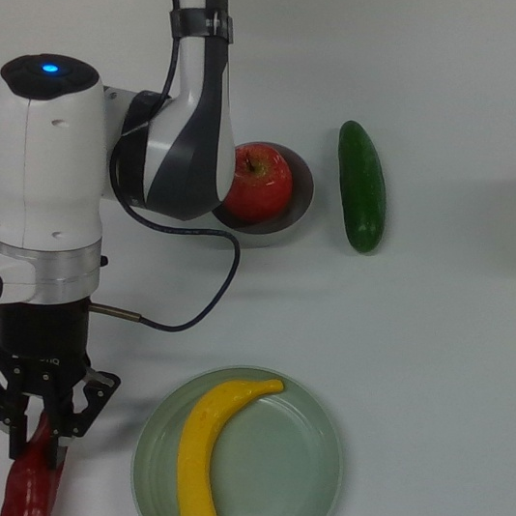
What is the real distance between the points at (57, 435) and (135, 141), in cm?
27.0
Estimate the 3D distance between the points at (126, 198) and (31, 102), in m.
0.143
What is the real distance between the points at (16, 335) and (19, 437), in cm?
13.2
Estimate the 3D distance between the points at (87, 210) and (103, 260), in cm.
7.9
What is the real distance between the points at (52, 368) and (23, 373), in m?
0.026
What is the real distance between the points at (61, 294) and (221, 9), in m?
0.267
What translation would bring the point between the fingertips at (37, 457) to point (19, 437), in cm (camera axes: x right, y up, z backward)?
-1.2, 2.0, 1.0
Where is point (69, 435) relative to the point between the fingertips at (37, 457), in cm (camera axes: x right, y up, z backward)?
3.3, 2.3, 1.3
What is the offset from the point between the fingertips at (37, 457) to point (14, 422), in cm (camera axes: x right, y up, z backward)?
-1.2, 3.5, 2.2
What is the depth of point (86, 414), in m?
0.749
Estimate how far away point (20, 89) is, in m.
0.613
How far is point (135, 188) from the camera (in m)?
0.721
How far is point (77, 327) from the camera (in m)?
0.714
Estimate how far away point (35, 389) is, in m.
0.747
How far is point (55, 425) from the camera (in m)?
0.758
